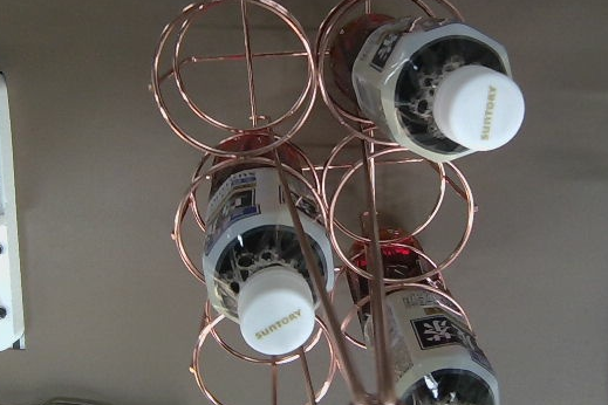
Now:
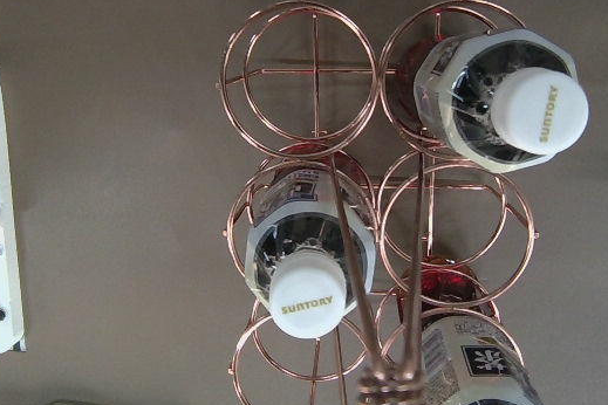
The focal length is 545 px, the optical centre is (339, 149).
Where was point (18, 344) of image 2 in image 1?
[18, 342]
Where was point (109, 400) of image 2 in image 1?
[107, 397]
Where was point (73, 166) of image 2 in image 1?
[76, 167]
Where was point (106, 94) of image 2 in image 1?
[109, 97]
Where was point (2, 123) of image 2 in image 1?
[8, 124]
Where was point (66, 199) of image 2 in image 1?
[68, 199]
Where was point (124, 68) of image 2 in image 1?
[128, 72]
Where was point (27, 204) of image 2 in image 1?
[30, 203]
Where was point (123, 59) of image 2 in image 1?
[127, 63]
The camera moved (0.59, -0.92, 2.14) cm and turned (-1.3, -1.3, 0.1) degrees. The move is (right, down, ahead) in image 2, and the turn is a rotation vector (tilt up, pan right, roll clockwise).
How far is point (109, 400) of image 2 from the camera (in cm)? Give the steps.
Match in image 1: (107, 397)
Lens distortion: small
With the camera's turn undone = (107, 397) rotated by (1.3, 1.3, -0.1) degrees = (124, 380)
Parallax in y = 380 - 400 = -20 px
Pixels from centre = 380 - 149 = 231 px
Depth = (focal length * move down - pixels from centre * move ahead) / parallax = (545 * (-0.92) - 231 * 2.14) / (-20) = (-501.4 - 494.34) / (-20) = -995.74 / (-20) = 49.8 cm
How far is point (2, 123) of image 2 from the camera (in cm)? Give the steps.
Match in image 1: (8, 124)
Lens distortion: small
With the camera's turn undone = (8, 124) rotated by (1.3, 1.3, -0.1) degrees = (24, 113)
Parallax in x = 24 - 2 = 22 px
Pixels from centre = 24 - 339 = -315 px
Depth = (focal length * move right - pixels from centre * move ahead) / parallax = (545 * 0.59 - (-315) * 2.14) / 22 = (321.55 - (-674.1)) / 22 = 995.65 / 22 = 45.3 cm
